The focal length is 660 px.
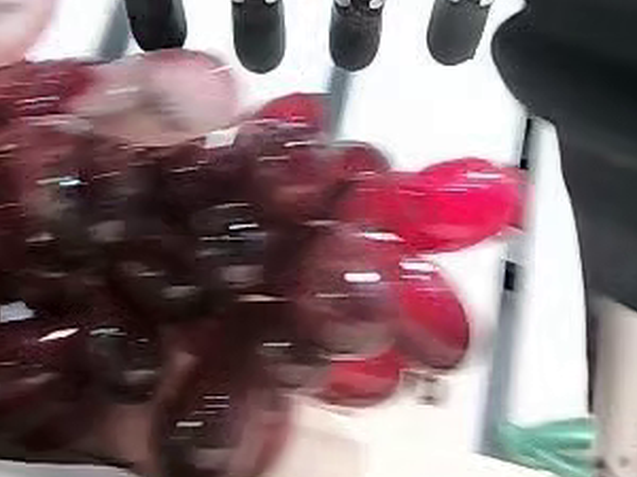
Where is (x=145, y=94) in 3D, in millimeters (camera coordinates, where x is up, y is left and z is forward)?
(29, 35, 132)

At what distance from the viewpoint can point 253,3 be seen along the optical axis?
0.160m

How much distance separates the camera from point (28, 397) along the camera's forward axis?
125 millimetres

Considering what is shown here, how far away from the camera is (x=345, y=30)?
0.566 feet

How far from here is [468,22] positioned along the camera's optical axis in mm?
157

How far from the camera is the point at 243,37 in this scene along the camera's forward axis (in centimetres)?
17.2

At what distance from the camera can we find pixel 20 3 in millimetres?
154

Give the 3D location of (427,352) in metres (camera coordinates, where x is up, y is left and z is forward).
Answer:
(-0.024, -0.023, 0.143)

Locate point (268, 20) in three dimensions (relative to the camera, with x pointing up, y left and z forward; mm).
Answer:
(56, 13, 167)

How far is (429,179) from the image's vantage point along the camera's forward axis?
148 mm

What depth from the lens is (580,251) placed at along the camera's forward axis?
0.234ft

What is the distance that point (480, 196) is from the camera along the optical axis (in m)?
0.145
